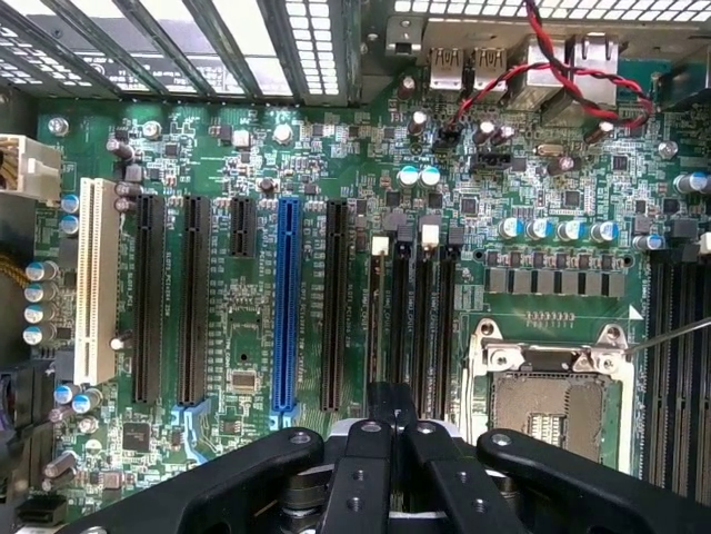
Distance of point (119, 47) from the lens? approx. 14.9 cm
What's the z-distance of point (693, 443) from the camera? approx. 19.2 cm
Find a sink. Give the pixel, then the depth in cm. This image doesn't seem to have a sink in it.
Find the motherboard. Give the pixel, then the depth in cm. (268, 323), 19.5 cm
